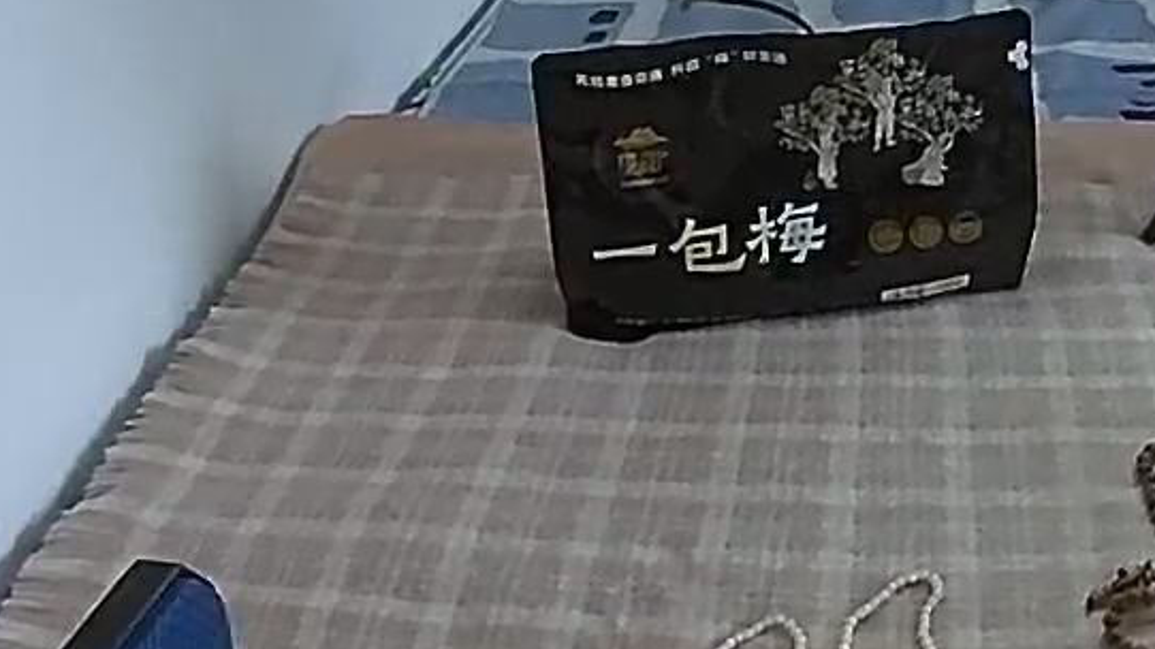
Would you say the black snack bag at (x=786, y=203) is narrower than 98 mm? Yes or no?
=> No.
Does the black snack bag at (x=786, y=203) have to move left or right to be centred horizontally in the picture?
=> Left.
